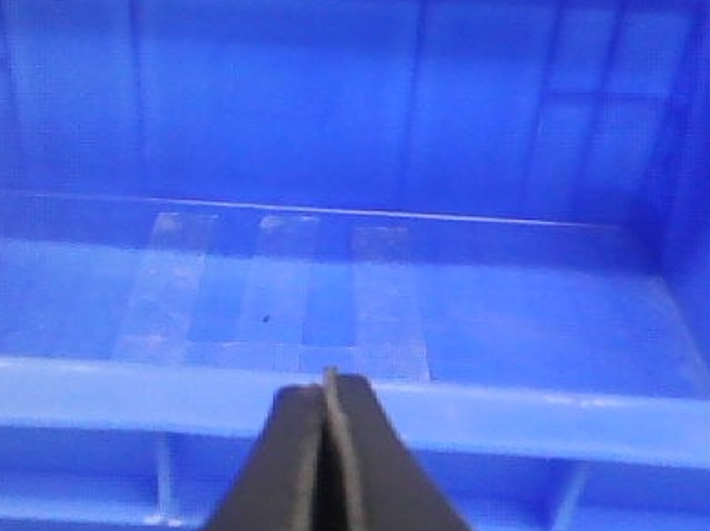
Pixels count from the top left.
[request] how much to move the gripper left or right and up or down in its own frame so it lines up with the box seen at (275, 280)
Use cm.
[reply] left 1.7, down 10.5
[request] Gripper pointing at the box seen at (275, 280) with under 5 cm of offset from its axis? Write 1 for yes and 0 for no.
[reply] 0
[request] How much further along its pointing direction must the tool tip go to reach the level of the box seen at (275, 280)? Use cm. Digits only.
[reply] 27.2
